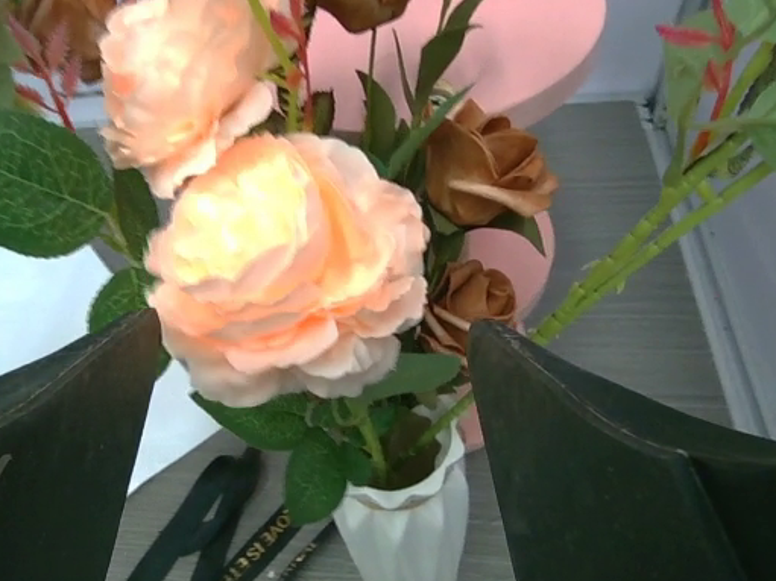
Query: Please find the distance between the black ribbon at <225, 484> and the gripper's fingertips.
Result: 413 mm
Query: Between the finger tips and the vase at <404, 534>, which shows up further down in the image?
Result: the vase at <404, 534>
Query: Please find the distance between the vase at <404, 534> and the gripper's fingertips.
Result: 187 mm
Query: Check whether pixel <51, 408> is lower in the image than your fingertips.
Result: yes
